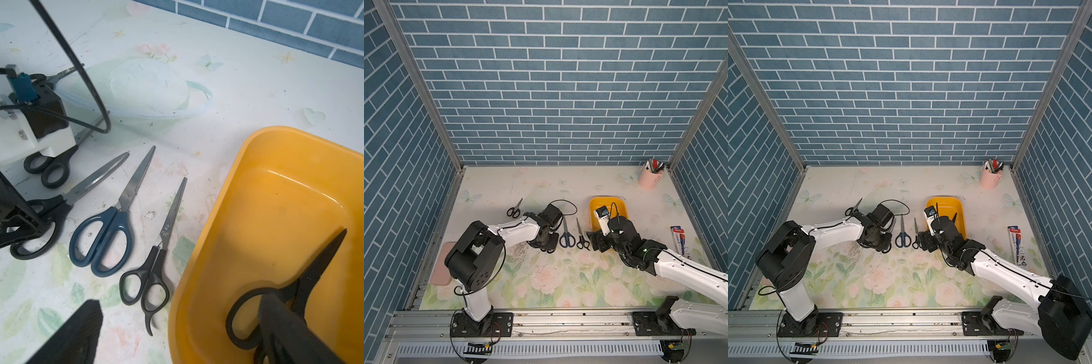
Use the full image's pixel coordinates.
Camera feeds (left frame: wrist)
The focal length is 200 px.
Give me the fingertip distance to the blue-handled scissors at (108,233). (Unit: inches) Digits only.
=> 6.2
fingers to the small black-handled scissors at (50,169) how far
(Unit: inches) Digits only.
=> 10.2
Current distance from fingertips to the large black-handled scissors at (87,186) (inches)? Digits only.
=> 8.5
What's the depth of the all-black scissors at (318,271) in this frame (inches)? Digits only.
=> 8.5
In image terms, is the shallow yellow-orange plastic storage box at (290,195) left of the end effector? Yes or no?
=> no
